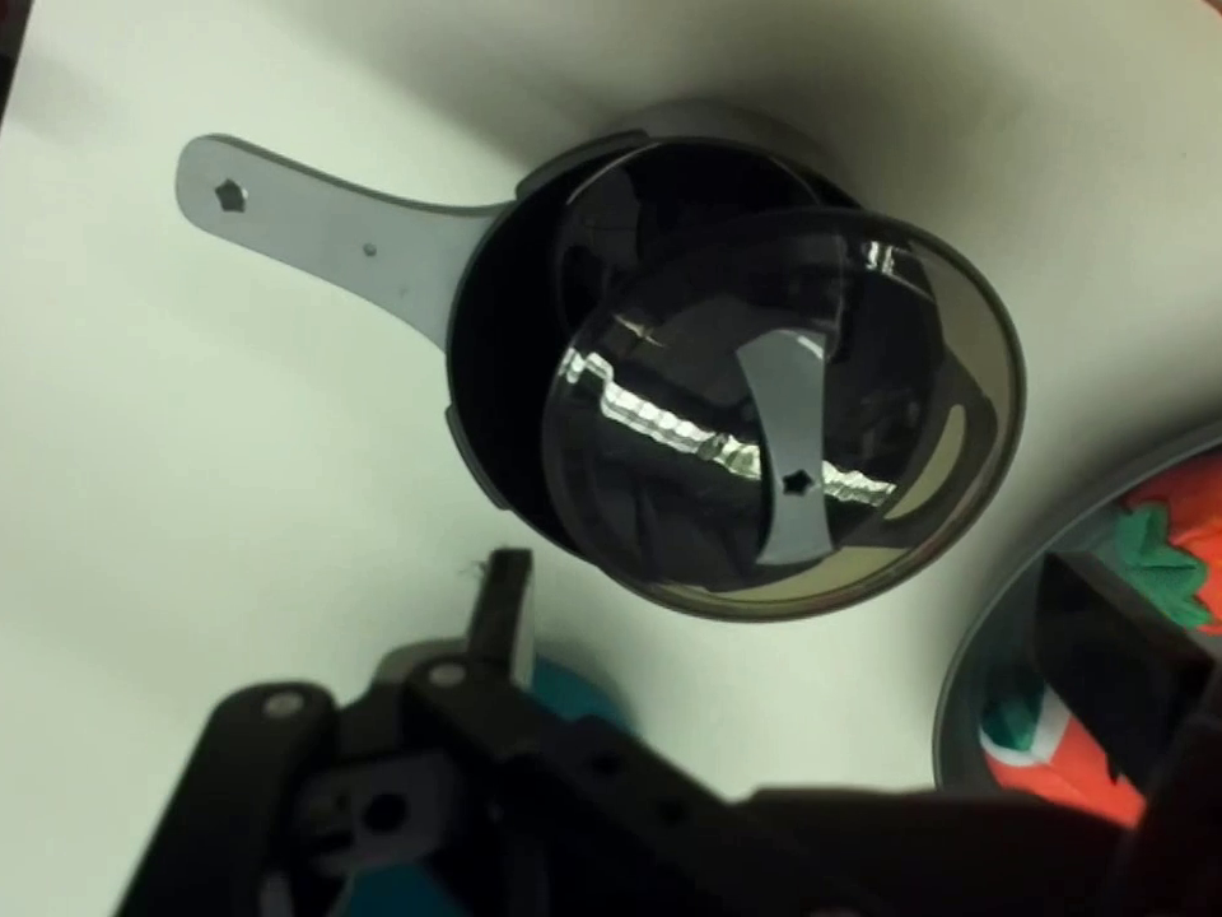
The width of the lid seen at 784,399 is eleven centimetres.
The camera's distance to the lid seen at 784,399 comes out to twenty centimetres.
